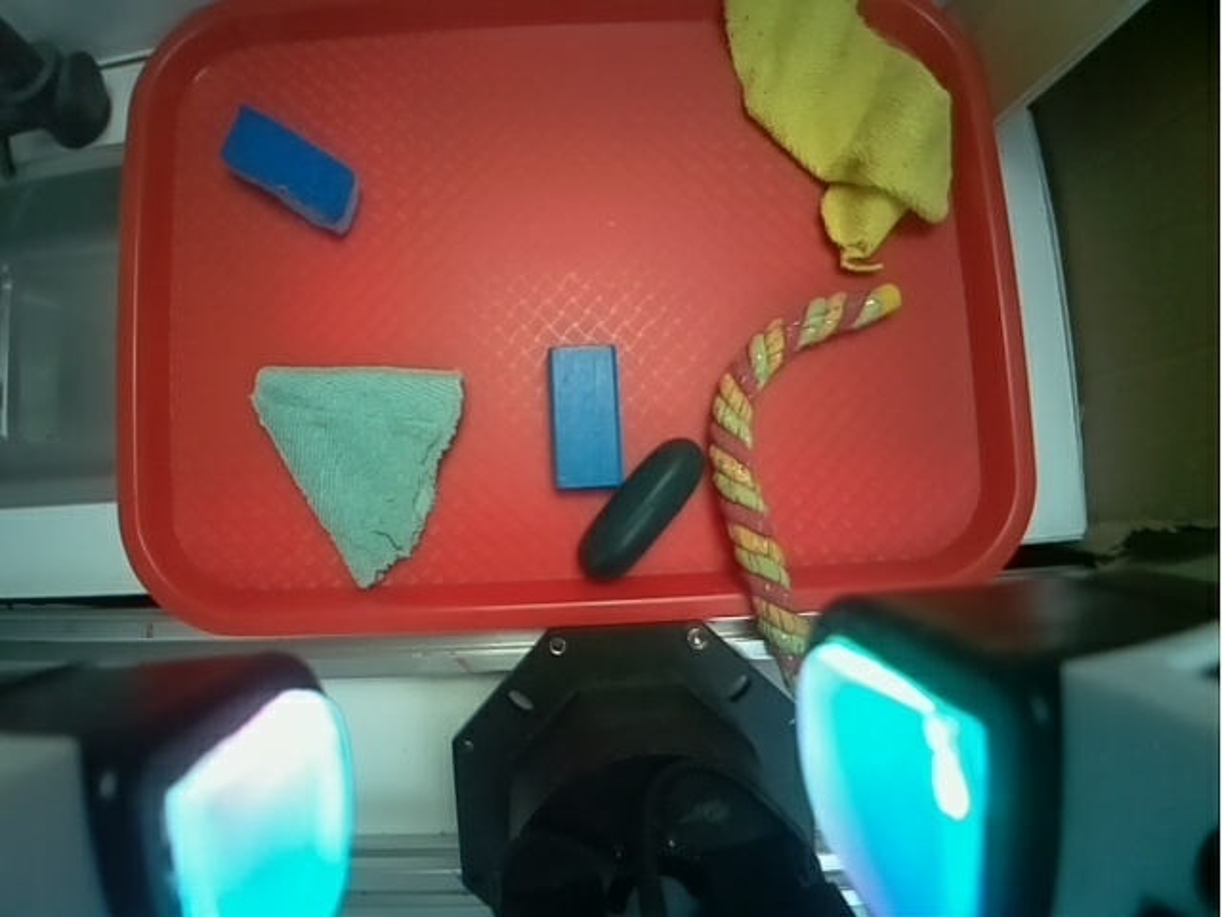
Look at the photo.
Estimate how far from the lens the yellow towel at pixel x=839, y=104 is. approximately 29.1 centimetres
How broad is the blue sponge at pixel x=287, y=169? approximately 2.9 centimetres
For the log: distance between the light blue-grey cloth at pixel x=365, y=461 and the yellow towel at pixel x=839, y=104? approximately 27.8 centimetres
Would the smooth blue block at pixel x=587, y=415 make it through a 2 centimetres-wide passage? nope
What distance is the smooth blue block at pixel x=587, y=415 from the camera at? approximately 27.7 centimetres
